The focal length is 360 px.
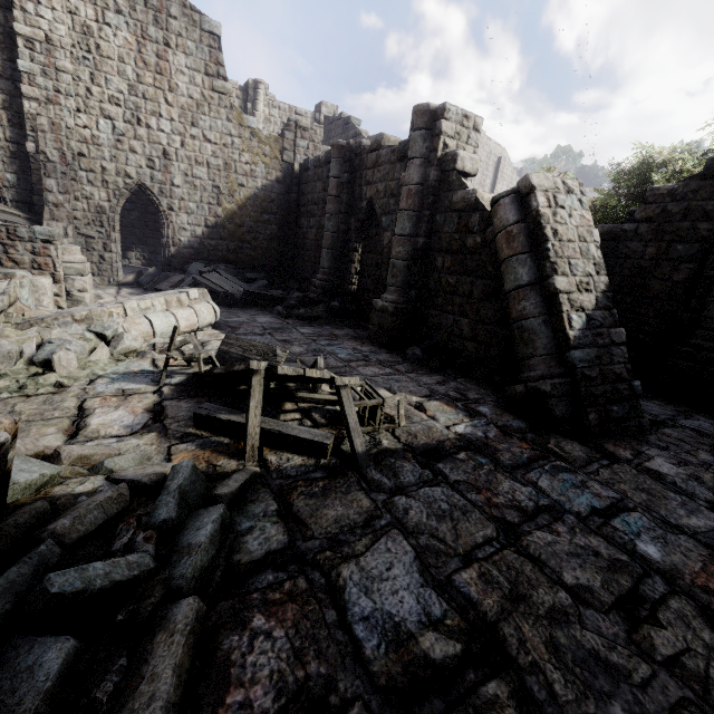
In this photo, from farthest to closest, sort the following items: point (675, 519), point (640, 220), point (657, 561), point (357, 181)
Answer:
point (357, 181) > point (640, 220) > point (675, 519) > point (657, 561)

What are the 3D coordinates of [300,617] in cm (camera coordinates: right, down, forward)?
(-39, 181, 248)

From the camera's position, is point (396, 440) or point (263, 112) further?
point (263, 112)

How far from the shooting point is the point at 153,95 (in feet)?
44.3

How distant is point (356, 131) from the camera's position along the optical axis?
69.9 ft

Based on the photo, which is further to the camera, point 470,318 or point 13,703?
point 470,318

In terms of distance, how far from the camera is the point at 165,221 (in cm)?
1491

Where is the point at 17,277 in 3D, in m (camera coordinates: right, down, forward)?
(-6.60, -1.55, 6.94)

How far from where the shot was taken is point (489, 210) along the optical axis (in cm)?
810

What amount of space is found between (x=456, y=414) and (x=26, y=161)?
1656cm

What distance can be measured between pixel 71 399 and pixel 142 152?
1301 cm

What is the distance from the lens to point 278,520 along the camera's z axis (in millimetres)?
3297

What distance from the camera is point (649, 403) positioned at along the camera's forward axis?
793cm

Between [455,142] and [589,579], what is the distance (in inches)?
360

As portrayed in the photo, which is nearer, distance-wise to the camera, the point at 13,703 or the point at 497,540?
the point at 13,703

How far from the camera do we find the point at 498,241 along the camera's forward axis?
7039 mm

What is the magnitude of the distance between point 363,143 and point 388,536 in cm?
1222

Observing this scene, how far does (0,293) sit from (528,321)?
9419 millimetres

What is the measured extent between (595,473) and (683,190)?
8.42 metres

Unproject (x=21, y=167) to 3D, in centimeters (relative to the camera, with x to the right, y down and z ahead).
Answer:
(-1164, -657, 1240)

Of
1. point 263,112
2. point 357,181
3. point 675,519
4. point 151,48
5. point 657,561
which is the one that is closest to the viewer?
point 657,561

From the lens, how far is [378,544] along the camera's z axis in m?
3.17

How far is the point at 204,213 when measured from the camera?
15.5 m
